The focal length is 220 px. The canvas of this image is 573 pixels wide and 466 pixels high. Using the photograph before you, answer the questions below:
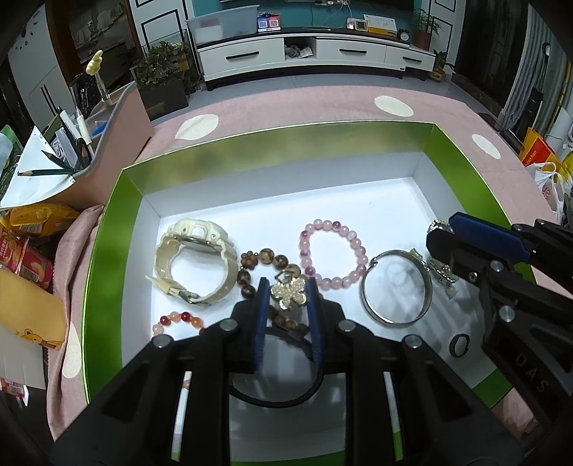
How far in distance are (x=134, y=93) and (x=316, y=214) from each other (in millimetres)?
322

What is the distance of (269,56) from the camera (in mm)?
1231

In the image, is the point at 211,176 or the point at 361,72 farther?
the point at 361,72

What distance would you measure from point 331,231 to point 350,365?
0.128 meters

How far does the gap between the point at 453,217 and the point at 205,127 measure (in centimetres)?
31.9

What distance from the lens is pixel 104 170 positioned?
0.193 meters

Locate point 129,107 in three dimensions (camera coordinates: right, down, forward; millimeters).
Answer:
(-230, -176, 224)

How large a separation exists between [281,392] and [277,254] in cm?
10.5

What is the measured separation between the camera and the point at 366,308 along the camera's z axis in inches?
5.68

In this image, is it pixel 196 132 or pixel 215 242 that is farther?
pixel 196 132

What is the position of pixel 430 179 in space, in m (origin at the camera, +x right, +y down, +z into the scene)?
(0.141, -0.047, 0.179)

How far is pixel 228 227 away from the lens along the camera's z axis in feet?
0.620

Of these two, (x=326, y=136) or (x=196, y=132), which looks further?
(x=196, y=132)

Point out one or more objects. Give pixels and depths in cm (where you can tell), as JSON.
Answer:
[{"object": "green-walled box", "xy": [107, 229], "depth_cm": 11.6}, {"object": "brown bead bracelet", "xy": [267, 260]}, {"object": "pearl flower ornament", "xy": [289, 292]}]

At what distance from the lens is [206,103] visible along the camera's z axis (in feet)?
4.128

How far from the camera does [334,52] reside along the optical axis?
1.254 metres

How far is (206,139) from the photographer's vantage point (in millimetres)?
270

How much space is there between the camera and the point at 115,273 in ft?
0.382
